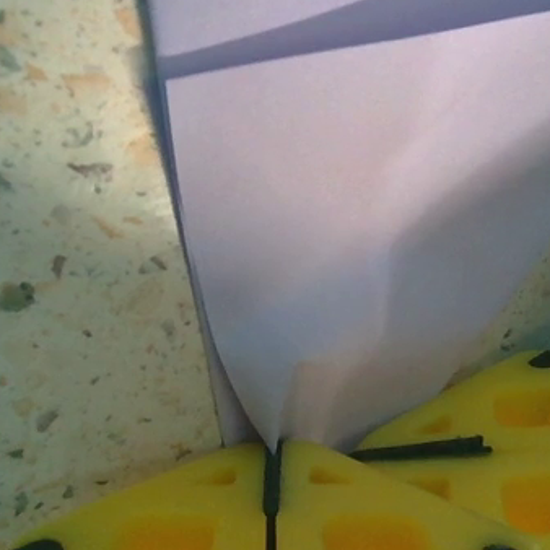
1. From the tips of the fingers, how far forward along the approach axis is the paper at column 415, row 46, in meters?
0.011 meters.
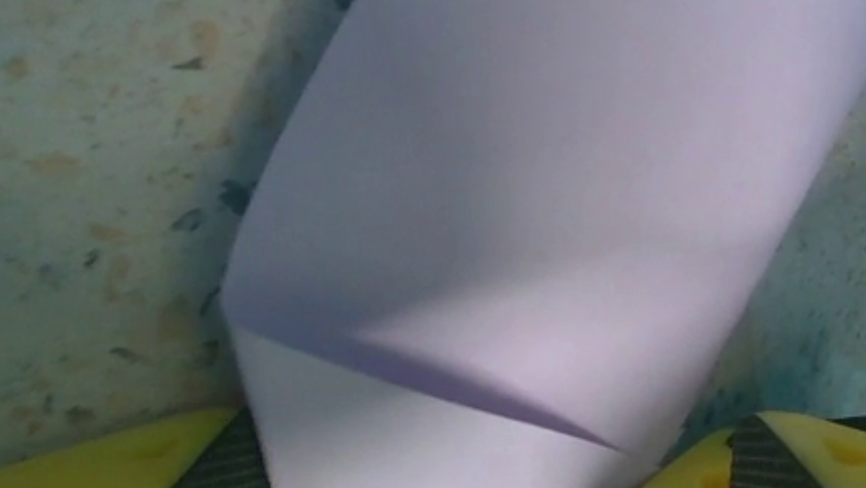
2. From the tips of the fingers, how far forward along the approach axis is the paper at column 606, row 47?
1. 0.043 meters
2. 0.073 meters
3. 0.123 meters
1
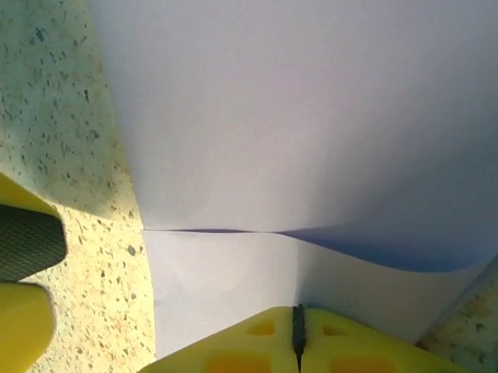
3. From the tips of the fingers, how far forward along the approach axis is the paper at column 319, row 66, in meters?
0.011 meters.
